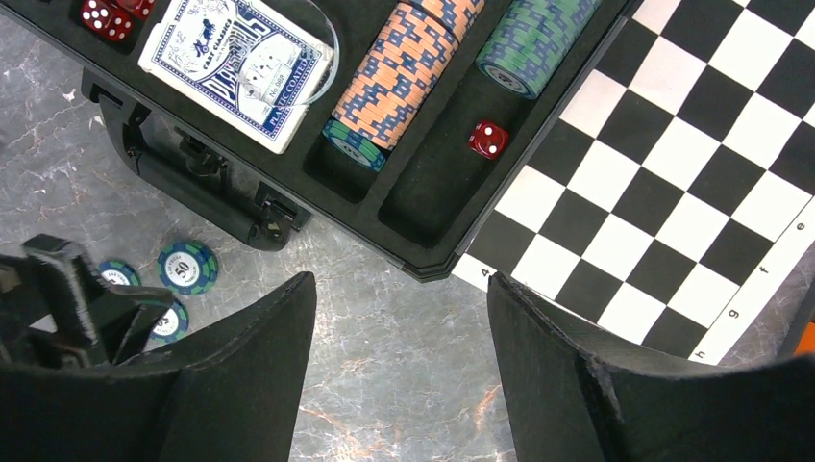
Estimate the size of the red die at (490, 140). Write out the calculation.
True size ≈ 1.9 cm
Opposite edges: (474, 131), (503, 148)
Size in pixels = √((503 - 474)² + (148 - 131)²) = 34 px
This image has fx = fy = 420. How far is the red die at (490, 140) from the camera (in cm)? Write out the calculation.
Distance from the camera = focal length · true size / size in pixels = 420 · 1.9 / 34 = 23.5 cm
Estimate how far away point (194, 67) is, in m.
0.228
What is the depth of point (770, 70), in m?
0.267
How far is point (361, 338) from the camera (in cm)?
32.1
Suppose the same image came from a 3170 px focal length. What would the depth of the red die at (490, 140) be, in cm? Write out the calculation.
Distance from the camera = focal length · true size / size in pixels = 3170 · 1.9 / 34 = 177.1 cm
